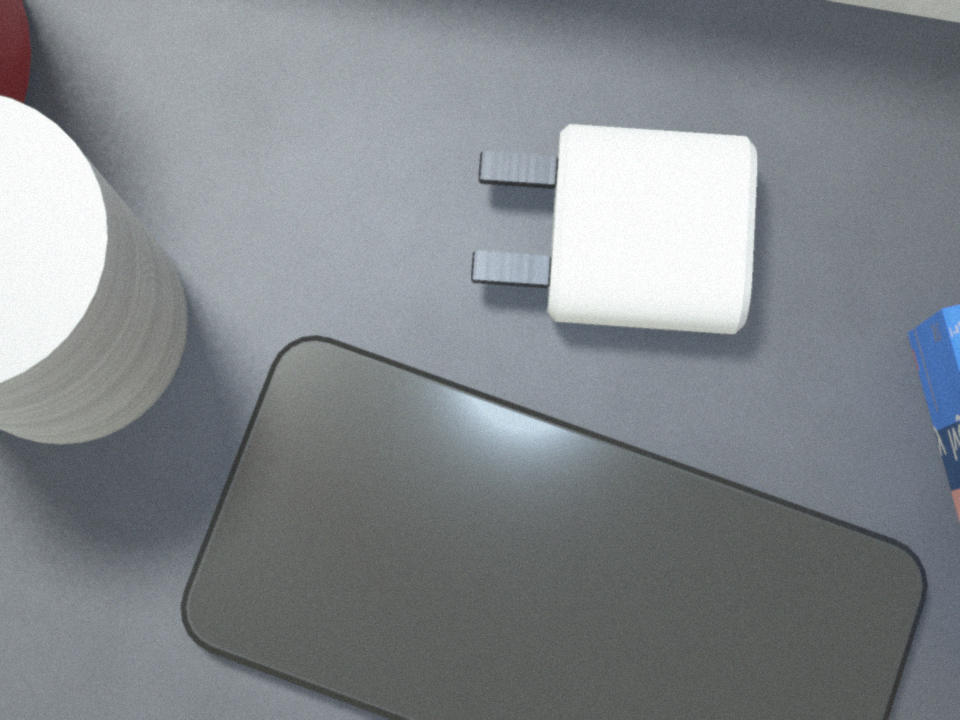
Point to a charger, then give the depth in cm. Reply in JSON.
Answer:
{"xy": [637, 228], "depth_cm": 34.1}

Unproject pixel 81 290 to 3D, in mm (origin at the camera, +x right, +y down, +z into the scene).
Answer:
(-68, -12, 281)

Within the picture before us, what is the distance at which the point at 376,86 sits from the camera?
368mm

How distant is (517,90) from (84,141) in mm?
97

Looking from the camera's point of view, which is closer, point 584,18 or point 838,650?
point 838,650

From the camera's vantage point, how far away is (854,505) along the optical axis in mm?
353

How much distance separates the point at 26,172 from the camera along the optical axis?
0.28 meters

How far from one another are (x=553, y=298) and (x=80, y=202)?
104 millimetres

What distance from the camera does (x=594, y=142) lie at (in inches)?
13.60

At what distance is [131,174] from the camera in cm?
36.5

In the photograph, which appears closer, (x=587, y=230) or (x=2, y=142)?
(x=2, y=142)

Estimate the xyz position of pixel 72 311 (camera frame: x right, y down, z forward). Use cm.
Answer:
(-7.0, -0.8, 28.0)

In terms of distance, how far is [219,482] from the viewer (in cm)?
35.4

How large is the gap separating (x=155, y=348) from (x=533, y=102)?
101 millimetres

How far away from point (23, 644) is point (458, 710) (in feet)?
0.31

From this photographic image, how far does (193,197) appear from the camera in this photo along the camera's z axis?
0.36 metres

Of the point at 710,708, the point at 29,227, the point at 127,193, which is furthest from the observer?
the point at 127,193

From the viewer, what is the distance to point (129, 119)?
0.37 meters
